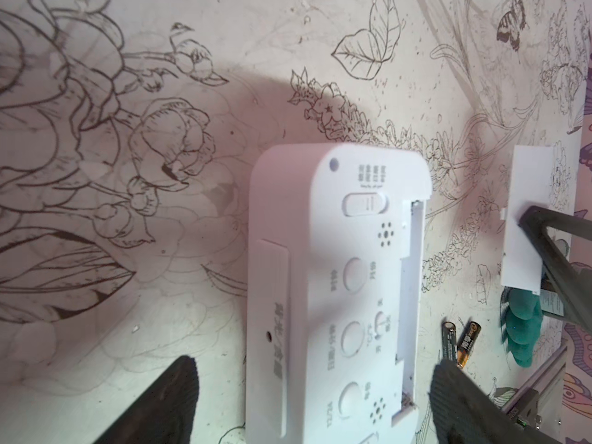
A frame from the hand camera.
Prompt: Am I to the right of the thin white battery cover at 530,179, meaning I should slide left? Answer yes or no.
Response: No.

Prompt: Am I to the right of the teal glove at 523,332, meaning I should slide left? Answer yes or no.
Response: No.

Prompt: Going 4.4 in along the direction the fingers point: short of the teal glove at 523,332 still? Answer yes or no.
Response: Yes.

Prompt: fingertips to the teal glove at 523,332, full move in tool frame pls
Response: Right: 23.2 cm, down: 19.0 cm, forward: 18.3 cm.

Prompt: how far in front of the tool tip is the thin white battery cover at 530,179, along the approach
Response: 13.7 cm.

